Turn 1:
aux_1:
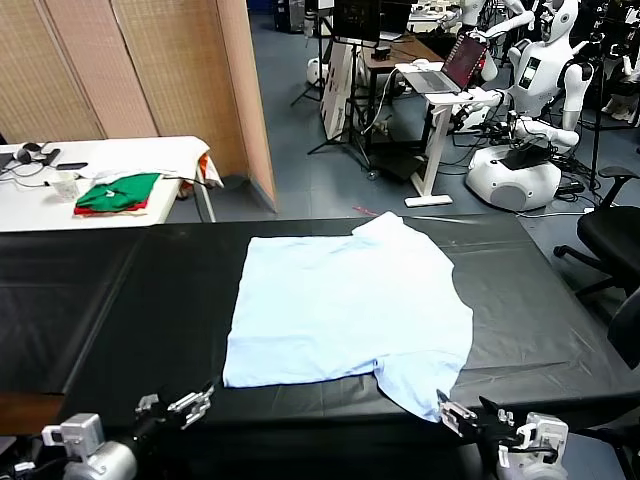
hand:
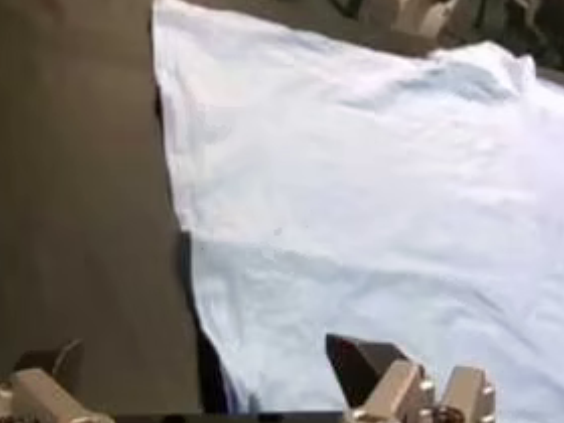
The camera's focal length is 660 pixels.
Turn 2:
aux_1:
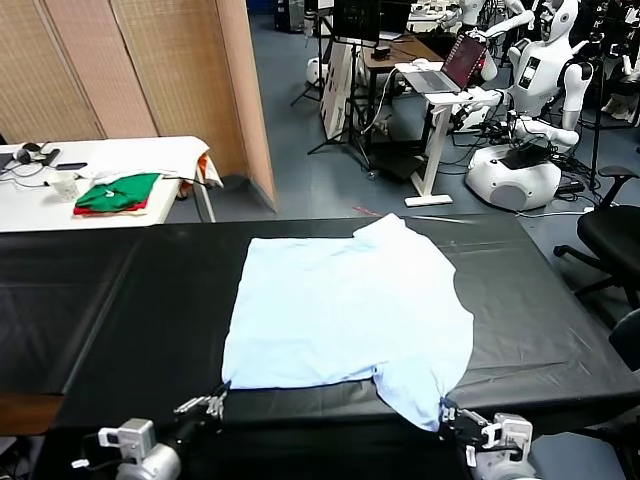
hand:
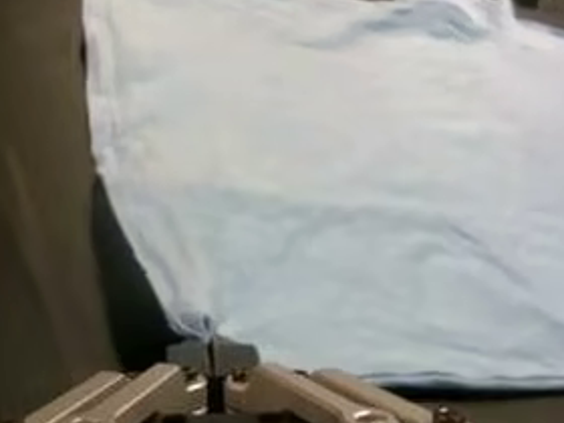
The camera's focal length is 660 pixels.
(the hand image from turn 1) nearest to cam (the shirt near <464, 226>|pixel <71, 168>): pixel <71, 168>
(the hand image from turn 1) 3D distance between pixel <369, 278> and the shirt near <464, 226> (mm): 118
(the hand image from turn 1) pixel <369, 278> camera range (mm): 404
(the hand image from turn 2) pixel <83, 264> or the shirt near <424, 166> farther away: shirt near <424, 166>
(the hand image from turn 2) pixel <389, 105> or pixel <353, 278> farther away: pixel <389, 105>
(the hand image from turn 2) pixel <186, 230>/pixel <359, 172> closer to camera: pixel <186, 230>
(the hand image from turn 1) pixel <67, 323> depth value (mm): 296
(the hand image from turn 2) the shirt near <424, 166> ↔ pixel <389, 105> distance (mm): 72
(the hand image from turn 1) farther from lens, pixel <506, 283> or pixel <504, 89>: pixel <504, 89>
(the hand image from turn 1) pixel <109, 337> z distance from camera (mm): 300
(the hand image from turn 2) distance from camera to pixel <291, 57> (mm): 483
